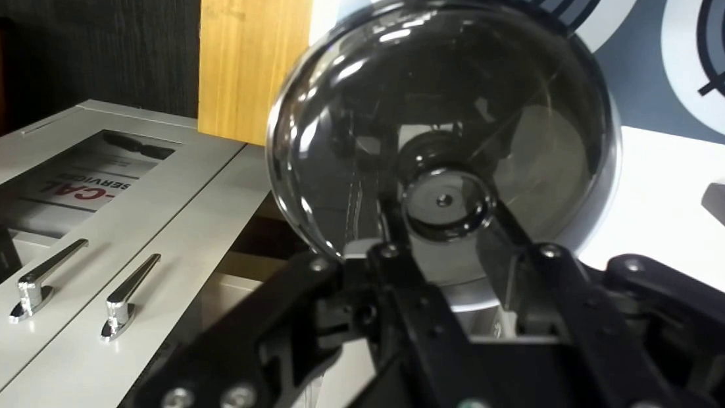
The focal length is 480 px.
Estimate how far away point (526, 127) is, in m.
0.151
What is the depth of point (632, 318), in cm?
11.8
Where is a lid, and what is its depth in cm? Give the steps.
Location: (443, 109)
Edges: (283, 87), (597, 174)
Size in the image = sqrt((597 - 283)^2 + (174 - 87)^2) = 326 px
Physical size: about 10.8 cm
Distance = focal length * physical size / size in the image = 480 * 10.8 / 326 = 15.9 cm
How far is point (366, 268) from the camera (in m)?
0.127
